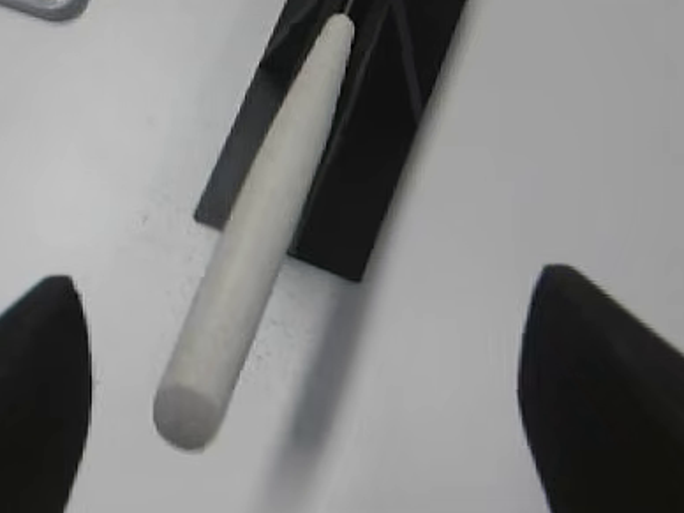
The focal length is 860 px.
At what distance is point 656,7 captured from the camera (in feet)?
1.32

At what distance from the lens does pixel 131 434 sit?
367 millimetres

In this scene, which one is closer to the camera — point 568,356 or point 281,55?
point 568,356

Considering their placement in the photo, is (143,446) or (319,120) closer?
(319,120)

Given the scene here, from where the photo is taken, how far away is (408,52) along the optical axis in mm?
319

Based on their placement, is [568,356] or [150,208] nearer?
[568,356]

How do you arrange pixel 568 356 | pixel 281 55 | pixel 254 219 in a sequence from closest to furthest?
pixel 568 356, pixel 254 219, pixel 281 55

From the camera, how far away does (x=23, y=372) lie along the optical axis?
9.6 cm

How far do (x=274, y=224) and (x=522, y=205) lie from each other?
0.604 ft

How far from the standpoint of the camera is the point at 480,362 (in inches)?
14.95

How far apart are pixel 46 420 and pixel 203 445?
125 millimetres

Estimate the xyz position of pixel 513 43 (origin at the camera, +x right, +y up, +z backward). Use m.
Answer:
(0.080, 0.099, -0.398)

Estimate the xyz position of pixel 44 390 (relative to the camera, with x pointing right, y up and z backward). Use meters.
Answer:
(-0.035, -0.015, -0.103)

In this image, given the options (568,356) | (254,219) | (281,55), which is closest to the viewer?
(568,356)

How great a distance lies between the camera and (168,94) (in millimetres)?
386

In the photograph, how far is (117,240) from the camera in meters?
0.38

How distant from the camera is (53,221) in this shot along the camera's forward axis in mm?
376

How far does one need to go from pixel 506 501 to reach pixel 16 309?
30.4 centimetres

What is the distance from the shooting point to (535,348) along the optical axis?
0.12 m

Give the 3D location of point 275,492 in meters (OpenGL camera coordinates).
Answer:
(-0.027, -0.096, -0.368)

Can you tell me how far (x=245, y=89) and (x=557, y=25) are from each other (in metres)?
0.15

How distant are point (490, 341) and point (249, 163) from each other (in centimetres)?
13.0
